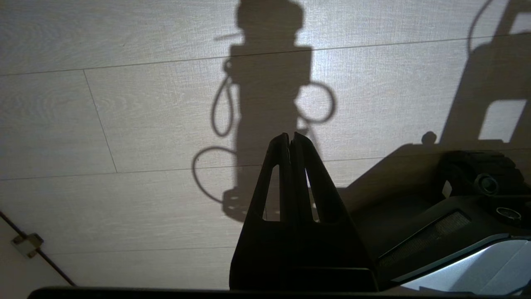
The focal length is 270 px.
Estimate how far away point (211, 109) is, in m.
0.468
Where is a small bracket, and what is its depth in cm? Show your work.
Position in the image: (27, 244)
Edge pixels: (19, 234), (38, 253)
Apparent size = sqrt((38 - 19)^2 + (253 - 234)^2) = 27 px
Actual size ≈ 5.6 cm
Distance = focal length * actual size / apparent size = 270 * 5.6 / 27 = 56.0 cm
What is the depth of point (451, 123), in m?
0.466
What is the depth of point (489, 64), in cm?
42.6
